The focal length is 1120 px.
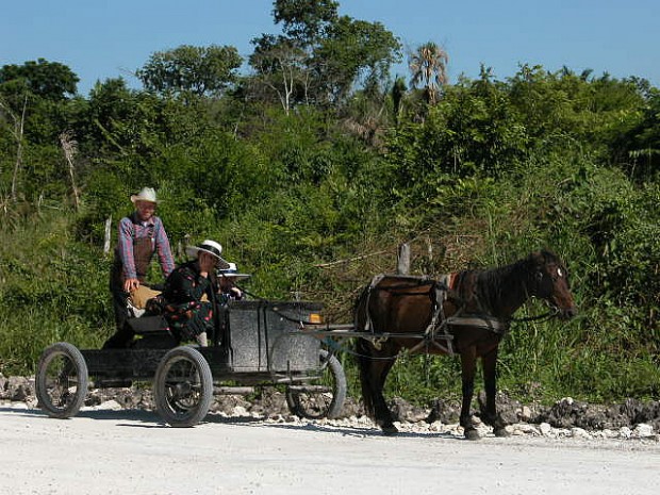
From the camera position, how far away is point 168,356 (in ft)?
34.6

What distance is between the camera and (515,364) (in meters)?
12.8

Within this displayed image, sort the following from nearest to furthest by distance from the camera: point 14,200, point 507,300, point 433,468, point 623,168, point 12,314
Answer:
point 433,468
point 507,300
point 12,314
point 623,168
point 14,200

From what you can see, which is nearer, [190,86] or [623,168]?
[623,168]

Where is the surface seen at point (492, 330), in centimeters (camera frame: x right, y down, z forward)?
(144, 74, 995)

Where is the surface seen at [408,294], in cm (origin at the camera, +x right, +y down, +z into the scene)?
(74, 44, 1056)

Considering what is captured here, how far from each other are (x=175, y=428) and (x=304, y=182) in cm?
1511

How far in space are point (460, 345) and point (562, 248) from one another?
198 inches

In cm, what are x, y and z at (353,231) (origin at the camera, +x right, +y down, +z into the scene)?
(38, -25, 1769)

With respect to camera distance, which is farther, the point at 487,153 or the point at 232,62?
the point at 232,62

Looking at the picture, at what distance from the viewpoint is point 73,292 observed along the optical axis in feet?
58.8

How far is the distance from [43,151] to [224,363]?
23844 mm

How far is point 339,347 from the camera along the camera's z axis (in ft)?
35.8

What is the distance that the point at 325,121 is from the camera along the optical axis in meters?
46.8

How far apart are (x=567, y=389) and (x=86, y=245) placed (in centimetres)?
1316

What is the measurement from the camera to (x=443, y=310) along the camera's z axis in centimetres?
1018

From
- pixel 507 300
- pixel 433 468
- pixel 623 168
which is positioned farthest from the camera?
pixel 623 168

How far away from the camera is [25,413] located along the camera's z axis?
11953 mm

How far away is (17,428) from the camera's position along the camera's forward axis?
10.3 m

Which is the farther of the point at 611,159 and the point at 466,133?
the point at 611,159

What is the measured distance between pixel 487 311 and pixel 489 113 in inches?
357

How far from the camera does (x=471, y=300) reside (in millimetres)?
10094

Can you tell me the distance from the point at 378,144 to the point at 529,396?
25.2 meters
